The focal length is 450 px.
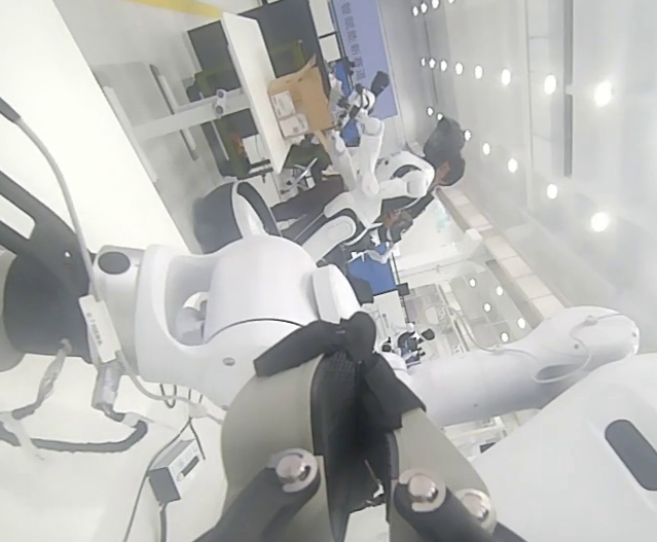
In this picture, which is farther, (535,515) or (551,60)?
(551,60)

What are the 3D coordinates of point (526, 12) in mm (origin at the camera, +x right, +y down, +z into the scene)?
(2390, -2891, 6002)

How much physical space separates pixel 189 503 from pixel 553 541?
1544 millimetres

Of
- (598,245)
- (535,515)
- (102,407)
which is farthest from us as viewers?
(598,245)

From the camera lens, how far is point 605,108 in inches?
197.01

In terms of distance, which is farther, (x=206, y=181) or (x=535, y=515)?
(x=206, y=181)

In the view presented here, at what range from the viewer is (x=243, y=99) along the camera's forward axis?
2.157 meters

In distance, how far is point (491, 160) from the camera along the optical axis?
6897 mm

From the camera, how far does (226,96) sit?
7.008 feet

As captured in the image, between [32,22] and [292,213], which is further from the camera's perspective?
[292,213]

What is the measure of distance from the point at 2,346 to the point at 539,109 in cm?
669.5

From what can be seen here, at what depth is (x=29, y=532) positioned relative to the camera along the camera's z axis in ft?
1.143

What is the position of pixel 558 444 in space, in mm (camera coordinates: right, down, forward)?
(206, 155, 366)

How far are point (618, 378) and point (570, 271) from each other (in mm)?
6040

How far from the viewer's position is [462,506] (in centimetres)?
7.6

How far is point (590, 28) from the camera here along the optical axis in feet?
16.649

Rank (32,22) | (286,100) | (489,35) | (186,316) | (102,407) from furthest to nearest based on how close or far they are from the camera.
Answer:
(489,35)
(286,100)
(32,22)
(186,316)
(102,407)

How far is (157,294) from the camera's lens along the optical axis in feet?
0.837

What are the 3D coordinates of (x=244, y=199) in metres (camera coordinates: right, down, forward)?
(-0.425, -0.330, 2.624)

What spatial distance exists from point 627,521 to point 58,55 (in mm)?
789

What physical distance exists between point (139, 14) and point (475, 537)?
10.248 ft

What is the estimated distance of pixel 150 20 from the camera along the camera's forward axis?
290.7cm

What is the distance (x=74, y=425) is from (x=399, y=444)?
0.444 meters
